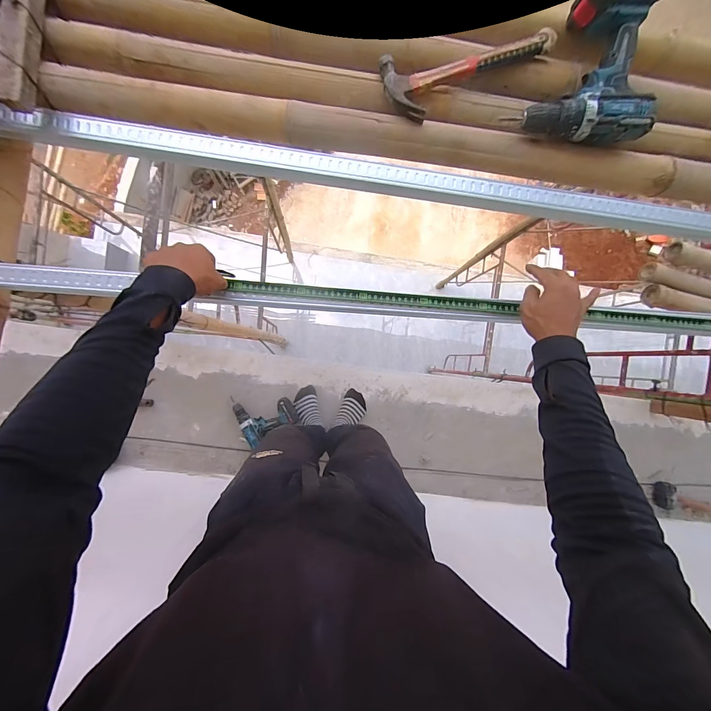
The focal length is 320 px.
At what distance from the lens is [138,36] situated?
48.6 centimetres

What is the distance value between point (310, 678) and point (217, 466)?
3.901 ft

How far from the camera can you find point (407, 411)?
4.468ft

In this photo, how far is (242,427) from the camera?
1.220 m

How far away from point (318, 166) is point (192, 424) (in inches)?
42.85

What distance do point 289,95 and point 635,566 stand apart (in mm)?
726

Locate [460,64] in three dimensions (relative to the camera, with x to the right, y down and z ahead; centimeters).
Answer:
(16.1, -44.7, 49.9)

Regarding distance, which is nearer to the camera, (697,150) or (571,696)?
(571,696)

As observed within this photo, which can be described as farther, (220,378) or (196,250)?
(220,378)

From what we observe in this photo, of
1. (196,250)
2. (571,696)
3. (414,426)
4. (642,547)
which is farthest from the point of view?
(414,426)

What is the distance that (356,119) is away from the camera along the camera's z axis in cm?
50.6

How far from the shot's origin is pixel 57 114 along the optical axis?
495 mm

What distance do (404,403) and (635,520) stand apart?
3.461ft

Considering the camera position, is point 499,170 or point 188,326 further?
point 188,326

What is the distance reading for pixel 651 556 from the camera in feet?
0.909

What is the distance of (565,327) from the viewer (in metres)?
0.442

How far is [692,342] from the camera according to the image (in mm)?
1359

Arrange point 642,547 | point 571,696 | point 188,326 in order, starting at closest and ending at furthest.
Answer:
point 571,696, point 642,547, point 188,326

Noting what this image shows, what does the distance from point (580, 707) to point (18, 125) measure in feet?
3.042

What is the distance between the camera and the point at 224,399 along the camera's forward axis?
126.6 cm

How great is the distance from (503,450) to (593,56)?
3.868 feet

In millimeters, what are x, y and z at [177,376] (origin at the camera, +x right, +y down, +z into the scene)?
(-687, 82, 1255)

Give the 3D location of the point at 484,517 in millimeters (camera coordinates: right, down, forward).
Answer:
(502, 631, 1269)
